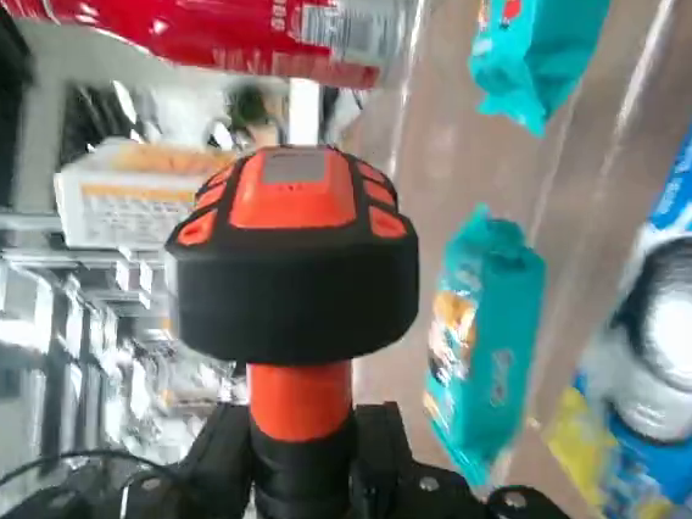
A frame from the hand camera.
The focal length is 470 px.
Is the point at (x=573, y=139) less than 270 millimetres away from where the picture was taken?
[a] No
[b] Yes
a
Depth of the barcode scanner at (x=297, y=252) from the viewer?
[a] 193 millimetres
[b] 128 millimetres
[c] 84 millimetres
c
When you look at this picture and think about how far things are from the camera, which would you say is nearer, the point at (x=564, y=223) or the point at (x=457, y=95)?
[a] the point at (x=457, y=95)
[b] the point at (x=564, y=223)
b
